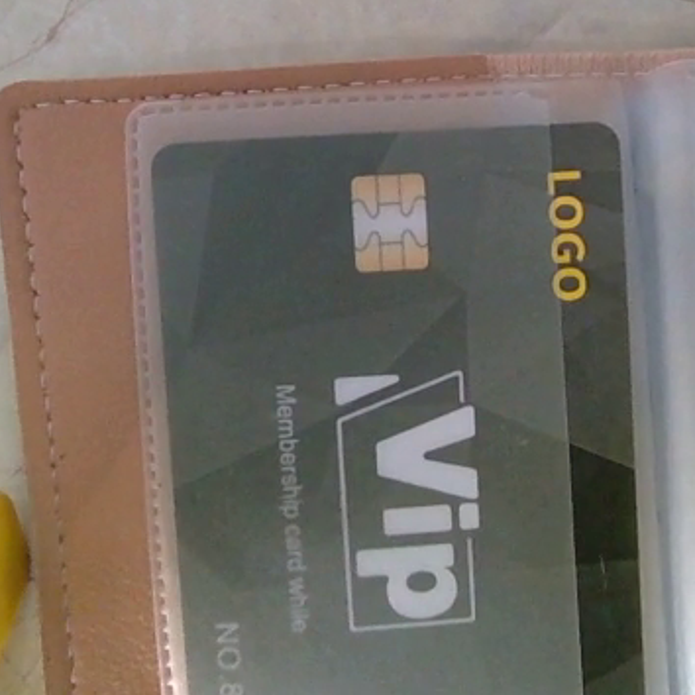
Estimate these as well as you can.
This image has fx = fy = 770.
**Question:** Compute the up-down displacement of the dark grey VIP credit card @ (393, 421) from the gripper's pointing axis in the tool frame. Measure in meters.
**Answer:** 0.014 meters up

**Question:** How far should you strafe to line up with the flat reddish-brown leather card holder @ (79, 362), in meters?
**Answer:** 0.039 meters left

**Question:** what depth is the flat reddish-brown leather card holder @ (79, 362) at
Measure in meters.
**Answer:** 0.091 meters

